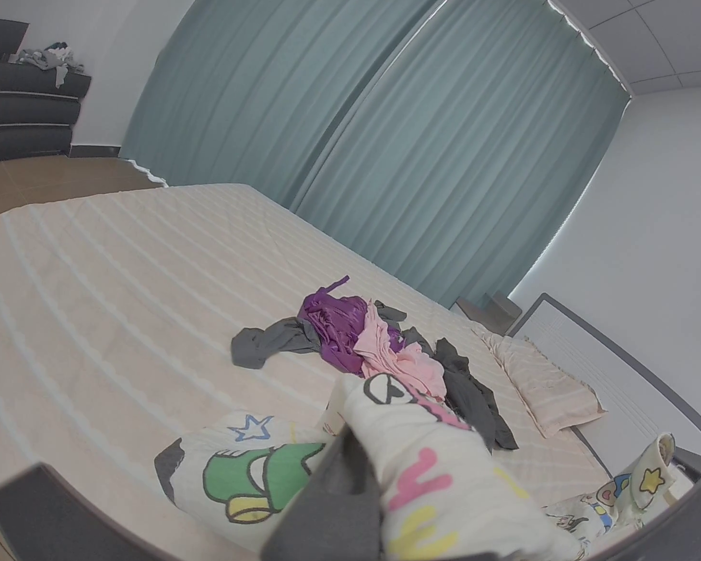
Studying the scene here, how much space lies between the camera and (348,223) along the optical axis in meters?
1.62

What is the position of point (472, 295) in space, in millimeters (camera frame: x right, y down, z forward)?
(942, 125, 1784)

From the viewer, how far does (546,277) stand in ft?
4.75

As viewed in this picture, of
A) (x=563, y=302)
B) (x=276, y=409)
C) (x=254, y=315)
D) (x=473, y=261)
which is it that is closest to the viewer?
(x=276, y=409)

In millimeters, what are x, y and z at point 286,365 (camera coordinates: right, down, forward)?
(-122, 157, 451)

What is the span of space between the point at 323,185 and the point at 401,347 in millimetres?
1216

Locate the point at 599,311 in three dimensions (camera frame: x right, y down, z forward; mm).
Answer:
(1353, 193, 954)

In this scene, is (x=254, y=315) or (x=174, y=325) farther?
(x=254, y=315)

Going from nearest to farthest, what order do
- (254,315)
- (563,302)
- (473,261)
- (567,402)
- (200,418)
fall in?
(200,418) → (254,315) → (567,402) → (563,302) → (473,261)

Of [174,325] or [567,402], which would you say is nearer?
[174,325]

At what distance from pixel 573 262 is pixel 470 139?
42.92 inches

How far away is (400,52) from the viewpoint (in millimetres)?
1151

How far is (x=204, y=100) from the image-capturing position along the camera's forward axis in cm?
136.3

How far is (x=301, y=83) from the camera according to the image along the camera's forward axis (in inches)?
51.05

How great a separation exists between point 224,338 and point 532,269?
2.04 meters

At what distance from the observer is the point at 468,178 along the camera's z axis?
4.741ft

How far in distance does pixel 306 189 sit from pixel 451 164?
3.135ft

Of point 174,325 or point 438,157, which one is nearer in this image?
point 174,325

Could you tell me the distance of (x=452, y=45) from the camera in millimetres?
1105

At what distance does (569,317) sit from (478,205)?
94.0 centimetres

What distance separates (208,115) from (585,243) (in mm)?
2738

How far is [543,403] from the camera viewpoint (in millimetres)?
745

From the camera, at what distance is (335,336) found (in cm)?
52.8
